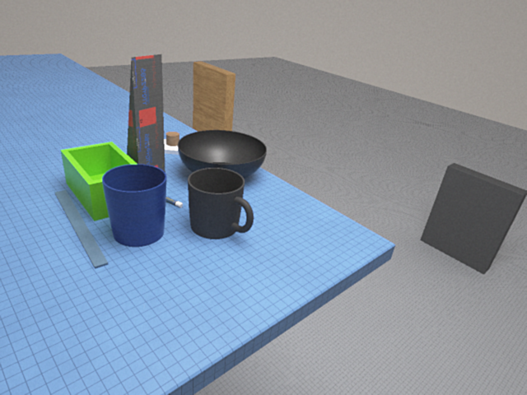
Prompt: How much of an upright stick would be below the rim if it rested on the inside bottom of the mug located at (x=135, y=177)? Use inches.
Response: 3.1 in

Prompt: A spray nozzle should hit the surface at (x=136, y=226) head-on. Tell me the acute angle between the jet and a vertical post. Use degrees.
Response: 86°

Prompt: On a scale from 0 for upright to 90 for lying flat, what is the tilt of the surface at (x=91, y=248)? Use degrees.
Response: 89°

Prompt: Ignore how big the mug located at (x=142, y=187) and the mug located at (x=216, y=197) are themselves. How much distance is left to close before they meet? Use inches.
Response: 1.1 in

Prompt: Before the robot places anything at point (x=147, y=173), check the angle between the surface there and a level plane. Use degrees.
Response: 87°

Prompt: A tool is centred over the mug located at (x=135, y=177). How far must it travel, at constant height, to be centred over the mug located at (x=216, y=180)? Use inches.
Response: 4.0 in

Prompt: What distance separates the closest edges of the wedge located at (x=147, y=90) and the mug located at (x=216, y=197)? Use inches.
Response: 4.9 in

